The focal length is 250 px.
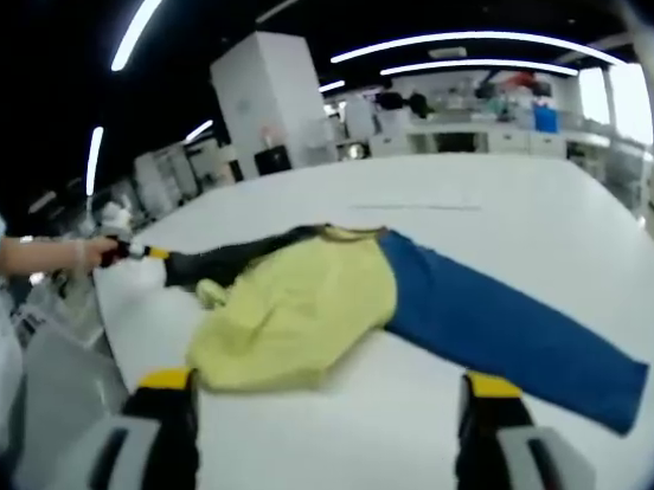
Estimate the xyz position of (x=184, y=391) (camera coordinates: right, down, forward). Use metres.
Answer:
(-0.056, 0.057, 0.073)

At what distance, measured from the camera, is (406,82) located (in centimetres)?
523.0

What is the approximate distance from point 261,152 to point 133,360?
2.89 m

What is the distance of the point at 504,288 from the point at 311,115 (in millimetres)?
3339

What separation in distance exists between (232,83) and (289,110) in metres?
0.95

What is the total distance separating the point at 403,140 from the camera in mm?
2197

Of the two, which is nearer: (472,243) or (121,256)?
(472,243)

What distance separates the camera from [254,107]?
8.834ft

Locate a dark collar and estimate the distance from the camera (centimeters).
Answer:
(344, 231), 47.0 centimeters

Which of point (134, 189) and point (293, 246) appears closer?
point (293, 246)

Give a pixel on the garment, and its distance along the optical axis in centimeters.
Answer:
(302, 302), 31.2 centimeters

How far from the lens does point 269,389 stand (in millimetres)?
209

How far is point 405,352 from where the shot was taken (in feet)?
0.70

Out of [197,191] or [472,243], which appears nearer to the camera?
[472,243]

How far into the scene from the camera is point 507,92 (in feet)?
12.53

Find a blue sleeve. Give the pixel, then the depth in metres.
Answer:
(504, 324), 0.195 metres

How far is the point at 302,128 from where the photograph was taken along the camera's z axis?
2901 millimetres

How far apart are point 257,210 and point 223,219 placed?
15.0 cm

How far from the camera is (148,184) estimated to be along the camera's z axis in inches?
180.71

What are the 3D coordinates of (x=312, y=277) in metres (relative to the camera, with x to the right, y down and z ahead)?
(-0.021, 0.047, 0.355)
